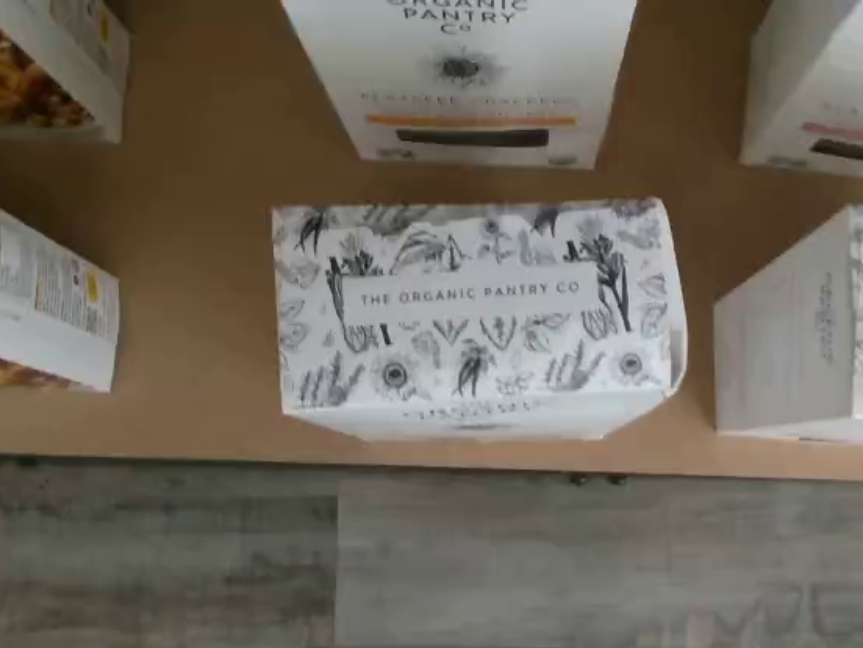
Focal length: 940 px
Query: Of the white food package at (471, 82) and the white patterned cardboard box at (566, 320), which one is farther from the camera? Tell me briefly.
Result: The white food package is deeper.
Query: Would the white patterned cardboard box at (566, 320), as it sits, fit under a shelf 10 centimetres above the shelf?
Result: nope
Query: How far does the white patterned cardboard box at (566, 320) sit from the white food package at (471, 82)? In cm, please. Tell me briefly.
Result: I get 14.2 centimetres.
